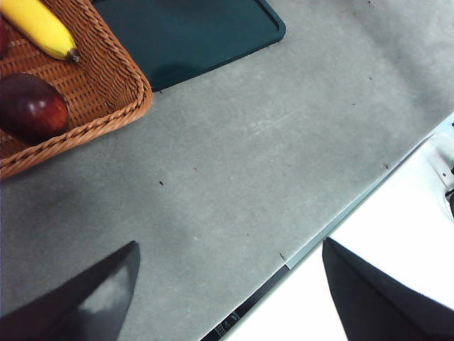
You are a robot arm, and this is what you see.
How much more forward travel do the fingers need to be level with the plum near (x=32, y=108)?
176 millimetres
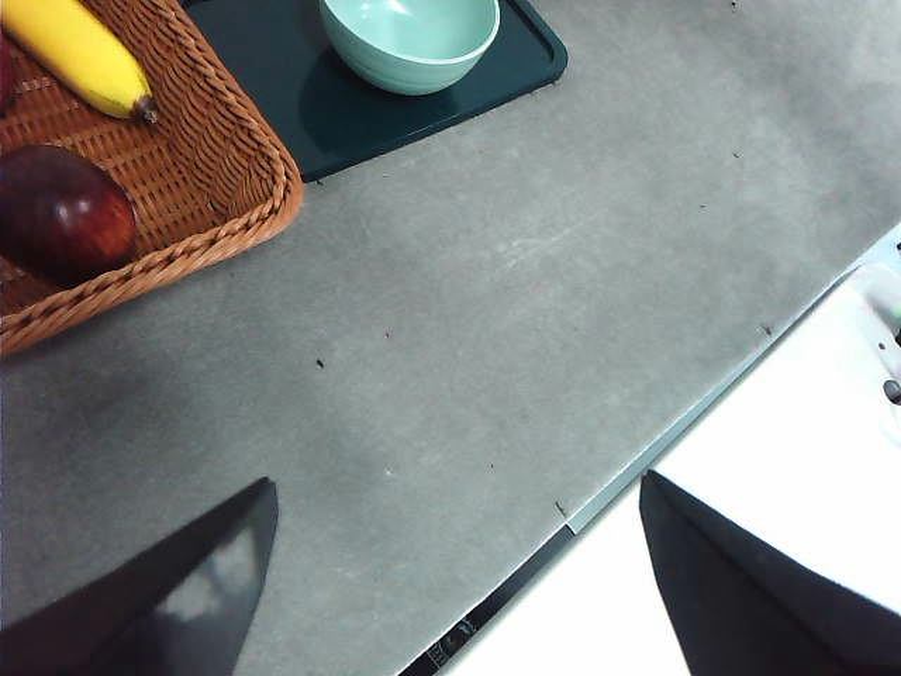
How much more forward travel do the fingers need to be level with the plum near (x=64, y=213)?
176 millimetres
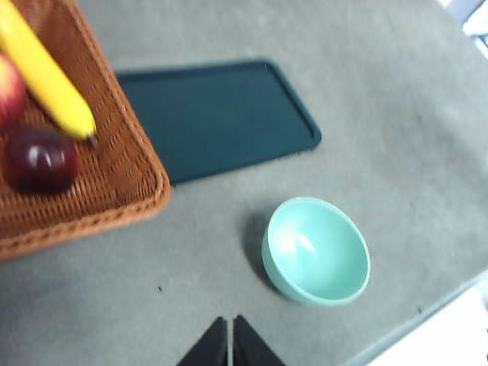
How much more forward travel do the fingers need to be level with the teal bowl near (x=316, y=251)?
353 millimetres
